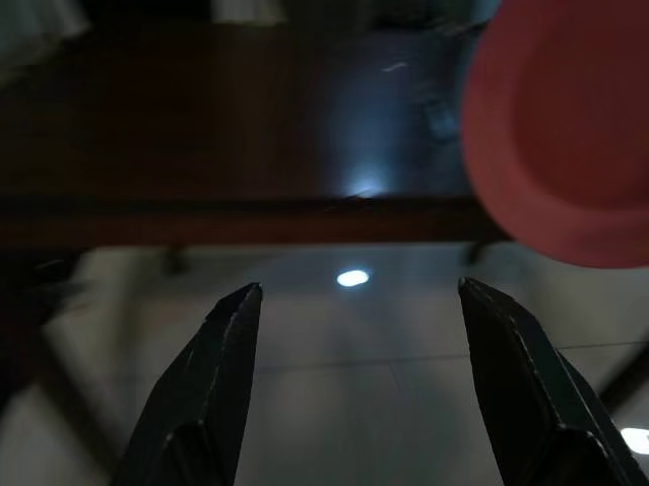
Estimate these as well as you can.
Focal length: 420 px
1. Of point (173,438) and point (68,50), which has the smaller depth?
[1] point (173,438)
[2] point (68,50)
[1]
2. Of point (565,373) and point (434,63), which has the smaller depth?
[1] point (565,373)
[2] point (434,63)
[1]
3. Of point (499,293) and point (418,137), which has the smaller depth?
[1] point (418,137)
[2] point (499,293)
[2]
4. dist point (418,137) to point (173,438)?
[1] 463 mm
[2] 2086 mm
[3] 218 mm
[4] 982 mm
[1]
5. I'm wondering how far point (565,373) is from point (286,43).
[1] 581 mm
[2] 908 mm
[2]
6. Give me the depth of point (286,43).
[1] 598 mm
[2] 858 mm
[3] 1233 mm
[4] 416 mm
[2]
